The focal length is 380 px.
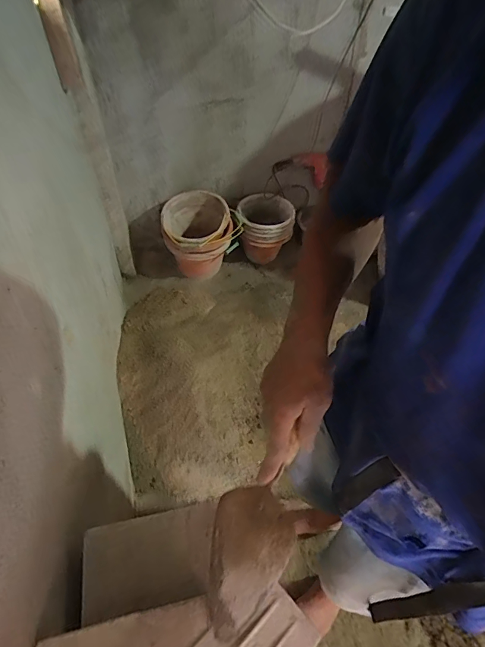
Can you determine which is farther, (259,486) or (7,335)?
(7,335)

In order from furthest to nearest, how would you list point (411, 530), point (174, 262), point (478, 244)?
point (174, 262)
point (411, 530)
point (478, 244)

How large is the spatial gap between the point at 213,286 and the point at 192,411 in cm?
67.8

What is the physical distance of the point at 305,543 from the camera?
1.124 meters

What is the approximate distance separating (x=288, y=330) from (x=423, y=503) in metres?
0.220

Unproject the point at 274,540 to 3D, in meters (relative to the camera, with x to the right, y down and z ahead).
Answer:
(0.034, 0.235, 0.412)

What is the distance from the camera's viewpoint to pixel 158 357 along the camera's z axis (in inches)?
47.33

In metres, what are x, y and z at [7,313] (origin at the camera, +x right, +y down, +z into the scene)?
(-0.298, -0.012, 0.483)

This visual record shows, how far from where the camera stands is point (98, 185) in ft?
4.202

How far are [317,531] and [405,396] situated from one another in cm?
96.2

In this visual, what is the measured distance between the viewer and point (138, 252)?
1697 mm

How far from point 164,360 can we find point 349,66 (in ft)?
4.292

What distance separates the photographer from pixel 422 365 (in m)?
0.266

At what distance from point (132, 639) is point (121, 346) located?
39.60 inches

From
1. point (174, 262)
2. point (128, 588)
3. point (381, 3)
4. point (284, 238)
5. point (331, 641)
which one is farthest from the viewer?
point (174, 262)

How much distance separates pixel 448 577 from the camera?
1.320 ft

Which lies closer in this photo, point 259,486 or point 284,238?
point 259,486

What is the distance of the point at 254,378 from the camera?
1.365 metres

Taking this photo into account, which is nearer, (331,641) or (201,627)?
(201,627)

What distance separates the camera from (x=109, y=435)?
1.087 meters

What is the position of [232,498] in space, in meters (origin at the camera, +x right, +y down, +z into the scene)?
(-0.012, 0.199, 0.435)

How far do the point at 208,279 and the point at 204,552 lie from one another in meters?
1.278

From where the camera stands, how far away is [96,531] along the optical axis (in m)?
0.558
